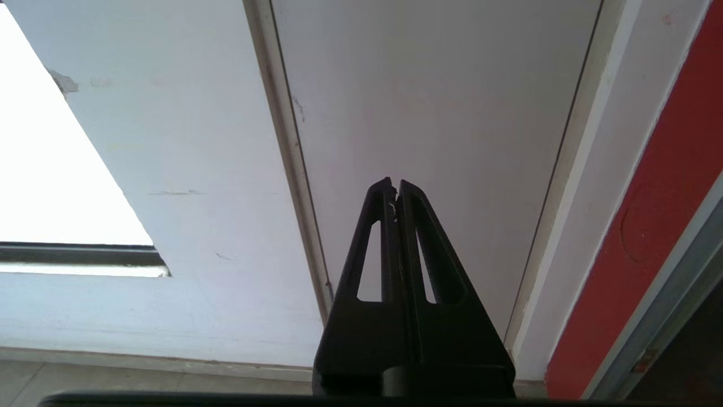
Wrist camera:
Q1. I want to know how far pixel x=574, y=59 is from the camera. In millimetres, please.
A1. 597 mm from the camera.

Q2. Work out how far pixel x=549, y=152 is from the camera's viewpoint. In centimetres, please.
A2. About 70.1 cm from the camera.

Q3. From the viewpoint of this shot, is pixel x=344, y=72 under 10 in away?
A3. No

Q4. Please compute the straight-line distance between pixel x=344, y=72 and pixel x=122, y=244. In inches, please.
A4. Straight line: 33.5 in.

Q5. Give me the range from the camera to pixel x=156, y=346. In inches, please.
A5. I'd estimate 49.8 in.

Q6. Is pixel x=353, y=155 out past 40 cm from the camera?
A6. Yes

